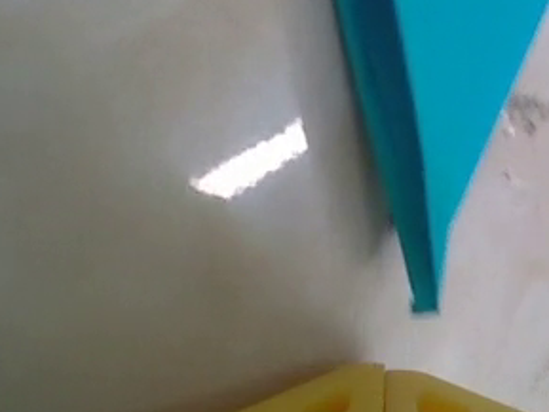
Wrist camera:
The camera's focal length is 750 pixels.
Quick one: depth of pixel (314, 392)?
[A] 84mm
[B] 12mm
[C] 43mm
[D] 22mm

[A]

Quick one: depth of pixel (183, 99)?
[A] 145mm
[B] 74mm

[B]

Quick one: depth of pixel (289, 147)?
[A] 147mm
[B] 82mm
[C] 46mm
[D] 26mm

[B]

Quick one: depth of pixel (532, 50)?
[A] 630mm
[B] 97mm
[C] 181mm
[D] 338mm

[B]

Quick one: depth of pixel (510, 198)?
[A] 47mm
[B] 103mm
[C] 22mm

[B]

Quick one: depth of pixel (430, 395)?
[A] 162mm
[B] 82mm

[B]

